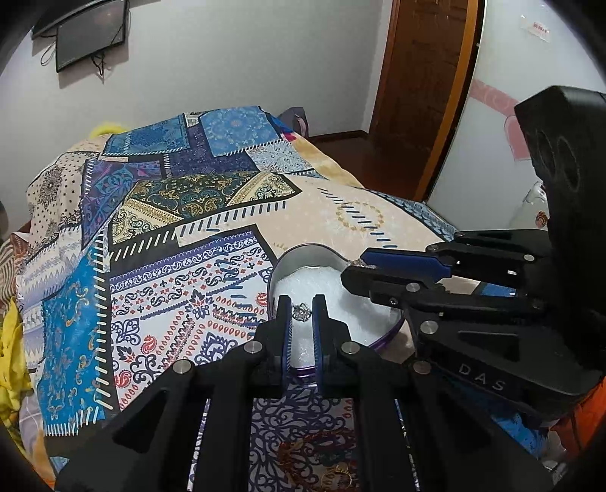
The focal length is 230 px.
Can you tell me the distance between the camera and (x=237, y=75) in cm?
107.2

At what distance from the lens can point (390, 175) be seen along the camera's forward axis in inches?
65.40

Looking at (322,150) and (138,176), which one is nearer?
(138,176)

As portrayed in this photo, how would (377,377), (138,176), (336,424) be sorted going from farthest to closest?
(138,176)
(336,424)
(377,377)

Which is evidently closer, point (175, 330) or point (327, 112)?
point (175, 330)

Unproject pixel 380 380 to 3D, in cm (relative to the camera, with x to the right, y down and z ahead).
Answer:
(2.4, 4.2, 6.0)

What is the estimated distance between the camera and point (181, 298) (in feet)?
0.591

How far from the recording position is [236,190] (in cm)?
27.5

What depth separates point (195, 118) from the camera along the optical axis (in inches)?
23.06

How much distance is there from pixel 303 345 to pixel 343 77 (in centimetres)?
197.7

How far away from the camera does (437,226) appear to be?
25.1cm

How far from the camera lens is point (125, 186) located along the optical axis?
0.273m

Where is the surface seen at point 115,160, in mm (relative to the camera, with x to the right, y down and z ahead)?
(-454, -202, 400)

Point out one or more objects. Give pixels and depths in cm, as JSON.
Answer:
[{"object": "heart-shaped purple tin", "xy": [303, 257], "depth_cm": 18.6}, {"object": "wooden door", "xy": [416, 83], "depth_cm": 133.1}]

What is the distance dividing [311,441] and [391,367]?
9.5 cm

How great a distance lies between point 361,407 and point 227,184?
0.935ft

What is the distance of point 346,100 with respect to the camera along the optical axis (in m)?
1.687

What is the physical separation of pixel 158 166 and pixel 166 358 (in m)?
0.478
